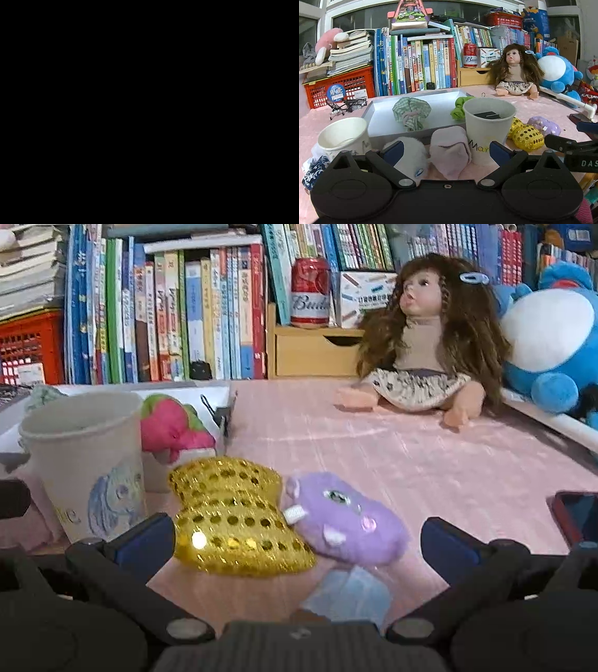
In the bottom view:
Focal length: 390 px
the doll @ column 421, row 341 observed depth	49 cm.
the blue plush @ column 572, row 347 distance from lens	34 cm.
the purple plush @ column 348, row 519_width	4 cm.
